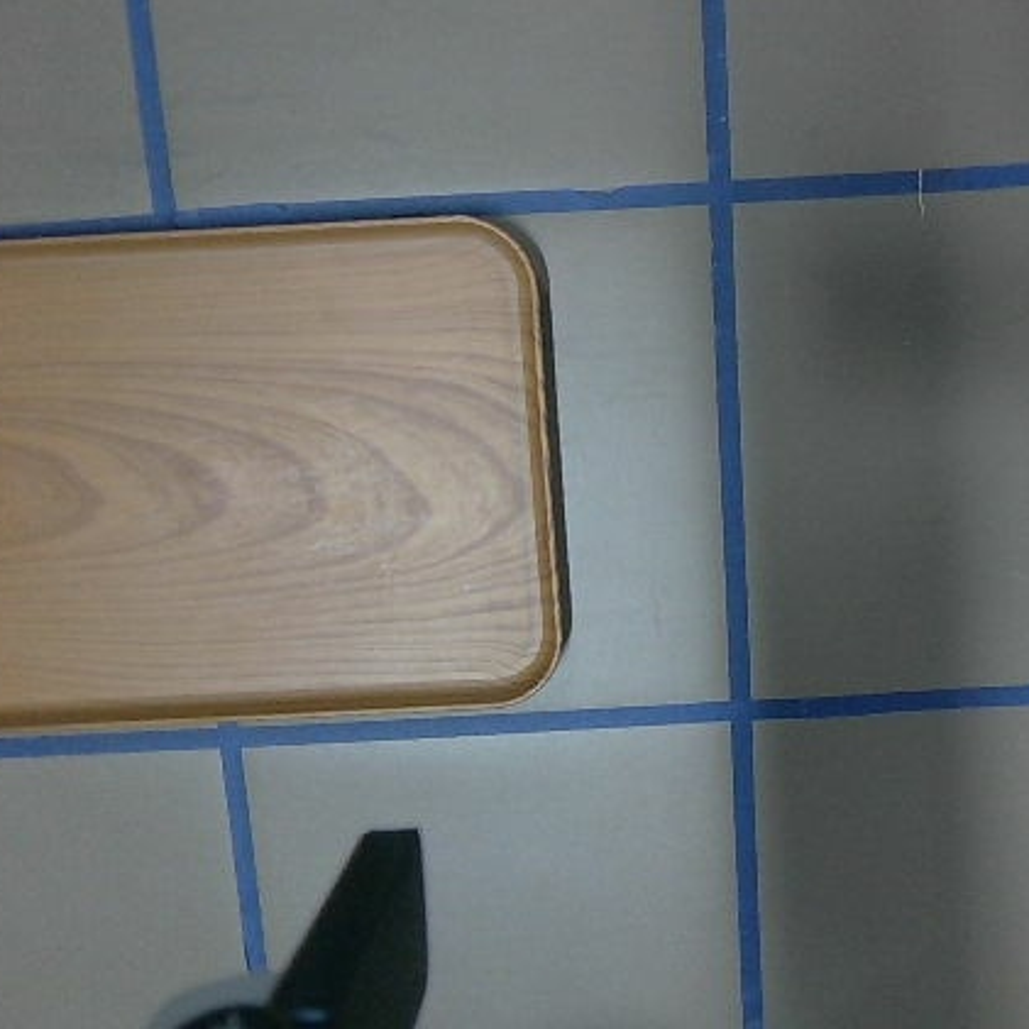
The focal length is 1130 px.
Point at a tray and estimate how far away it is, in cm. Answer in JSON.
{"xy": [218, 472], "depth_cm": 51.3}
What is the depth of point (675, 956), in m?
0.558
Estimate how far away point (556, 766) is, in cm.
54.0
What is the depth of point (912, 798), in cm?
54.4
